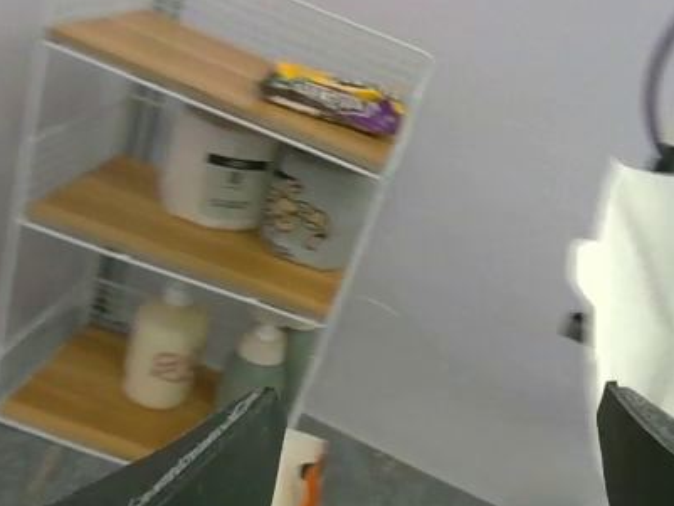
[INFO] pixel (550,353) z distance from camera: 873 mm
[INFO] pixel (32,363) depth from viewpoint: 869 mm
[INFO] spatial distance pixel (550,353) to pixel (269,352): 348 mm
